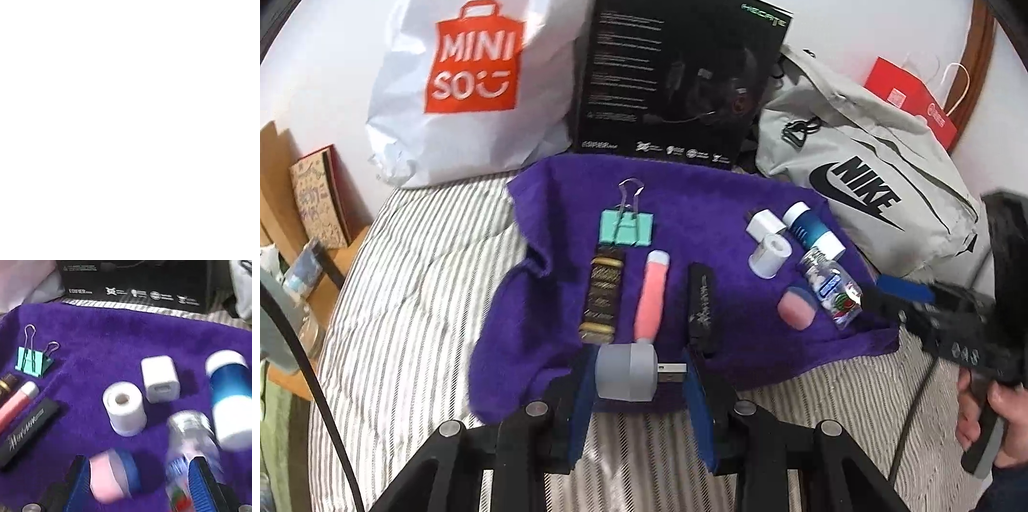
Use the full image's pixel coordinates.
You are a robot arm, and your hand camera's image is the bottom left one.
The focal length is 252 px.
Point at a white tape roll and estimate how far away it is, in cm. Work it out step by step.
Location: (124, 408)
Opposite edges: (117, 382), (135, 434)
Size in the image = sqrt((135 - 117)^2 + (434 - 382)^2) = 55 px
Physical size: about 4.4 cm
Distance = focal length * physical size / size in the image = 252 * 4.4 / 55 = 20.2 cm
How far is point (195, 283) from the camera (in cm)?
26.6
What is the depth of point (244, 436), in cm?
16.3
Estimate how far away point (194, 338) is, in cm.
23.3
